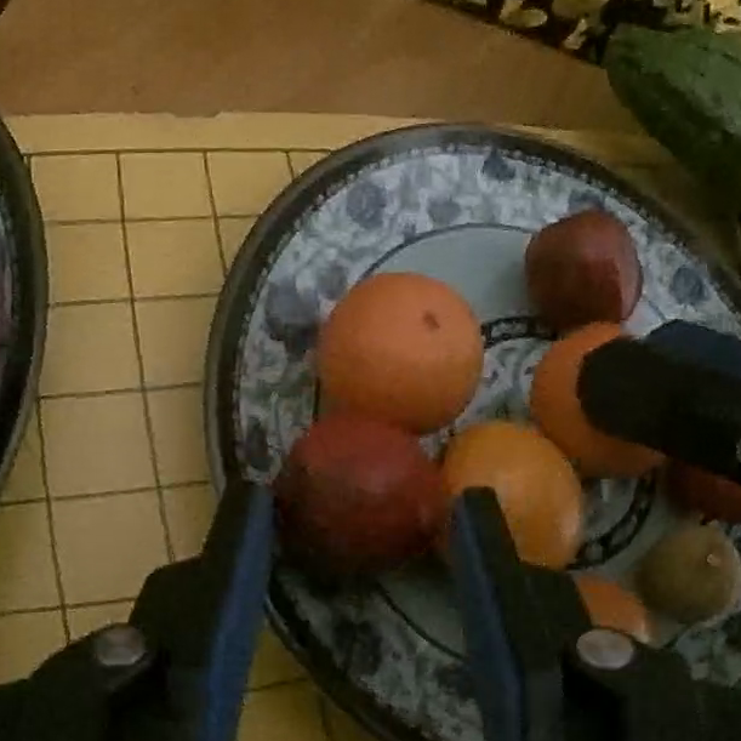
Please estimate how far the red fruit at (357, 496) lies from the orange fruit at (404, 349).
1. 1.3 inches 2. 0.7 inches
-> 1
